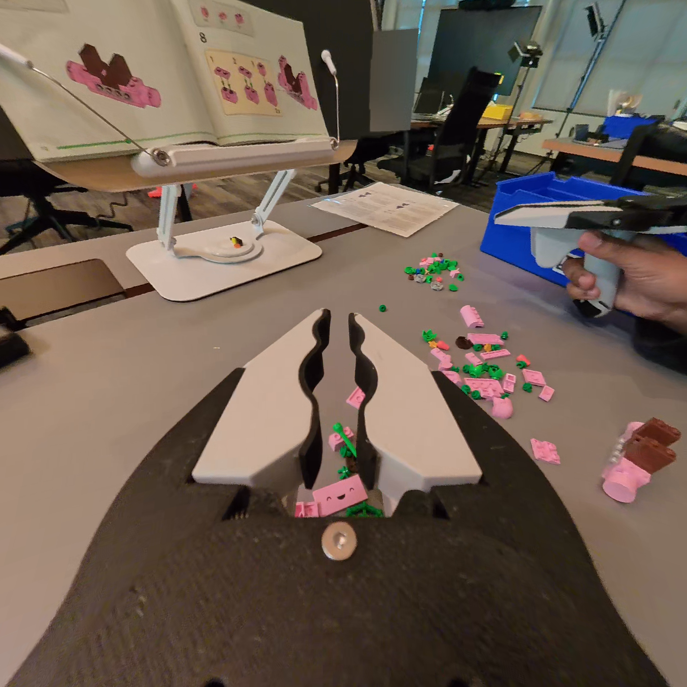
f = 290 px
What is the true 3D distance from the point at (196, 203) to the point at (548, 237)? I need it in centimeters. 283.8 centimeters
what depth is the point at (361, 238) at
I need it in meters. 0.492 meters
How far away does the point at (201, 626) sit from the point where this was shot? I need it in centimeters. 4.1 centimeters
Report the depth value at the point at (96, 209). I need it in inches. 86.9 inches
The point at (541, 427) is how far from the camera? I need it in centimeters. 23.8 centimeters
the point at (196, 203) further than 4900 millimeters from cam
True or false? false
